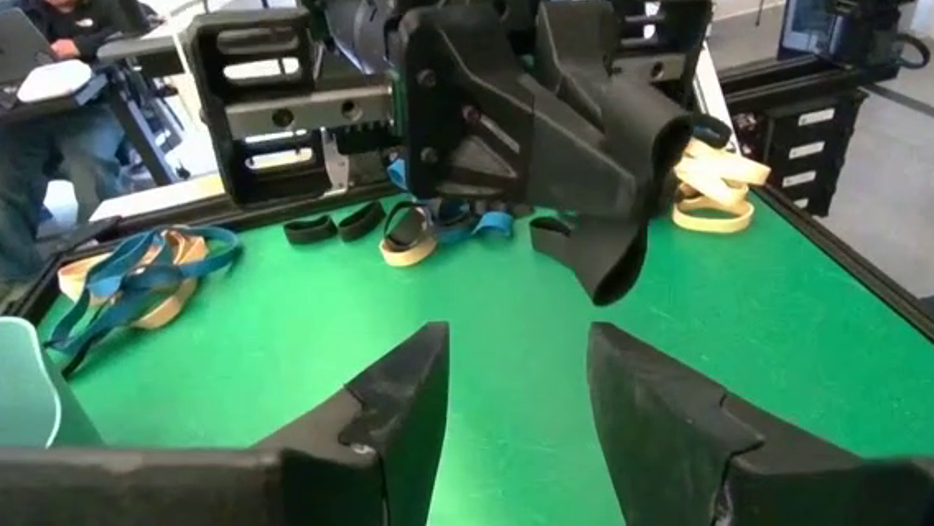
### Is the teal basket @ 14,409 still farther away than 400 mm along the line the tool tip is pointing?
No

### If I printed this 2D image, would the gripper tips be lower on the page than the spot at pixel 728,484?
No

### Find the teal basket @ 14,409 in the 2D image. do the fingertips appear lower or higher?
Higher

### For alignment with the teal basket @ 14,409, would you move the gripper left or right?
Left

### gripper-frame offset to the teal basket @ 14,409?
Left by 326 mm / down by 170 mm / forward by 205 mm

